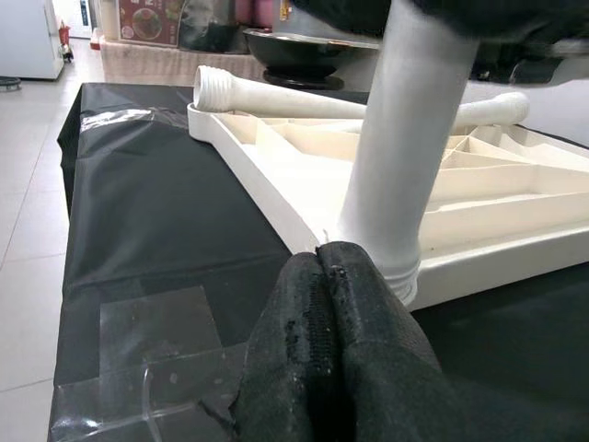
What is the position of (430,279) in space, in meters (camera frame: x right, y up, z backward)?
(0.066, -0.030, -0.185)

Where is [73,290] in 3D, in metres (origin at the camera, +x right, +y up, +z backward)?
(-0.110, -0.035, -0.182)

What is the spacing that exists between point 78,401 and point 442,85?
0.165 m

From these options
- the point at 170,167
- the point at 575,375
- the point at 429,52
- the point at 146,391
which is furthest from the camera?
the point at 170,167

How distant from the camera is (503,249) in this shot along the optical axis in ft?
0.677

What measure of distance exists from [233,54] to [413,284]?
39.05 inches

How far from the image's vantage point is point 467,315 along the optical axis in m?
0.197

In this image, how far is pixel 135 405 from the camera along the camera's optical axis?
0.134 m

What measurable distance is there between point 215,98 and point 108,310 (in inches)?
9.64

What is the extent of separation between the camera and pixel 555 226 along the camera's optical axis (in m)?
0.256

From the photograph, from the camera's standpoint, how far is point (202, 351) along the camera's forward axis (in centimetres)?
15.9

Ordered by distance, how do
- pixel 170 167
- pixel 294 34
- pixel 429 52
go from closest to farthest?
pixel 429 52 < pixel 170 167 < pixel 294 34

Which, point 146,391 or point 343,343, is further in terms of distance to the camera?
point 146,391

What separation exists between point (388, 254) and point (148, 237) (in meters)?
0.148

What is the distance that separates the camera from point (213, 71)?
35.9 cm

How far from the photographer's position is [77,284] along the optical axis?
0.185 m

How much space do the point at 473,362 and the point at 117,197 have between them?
0.242m

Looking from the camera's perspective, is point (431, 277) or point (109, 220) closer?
point (431, 277)

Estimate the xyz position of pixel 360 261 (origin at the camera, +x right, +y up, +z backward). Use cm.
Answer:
(1.3, -0.9, -7.8)

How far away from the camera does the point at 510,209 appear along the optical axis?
23.9cm

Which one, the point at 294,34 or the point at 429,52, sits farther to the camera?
the point at 294,34

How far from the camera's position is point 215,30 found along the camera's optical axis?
971 millimetres

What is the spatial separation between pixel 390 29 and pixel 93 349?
165mm
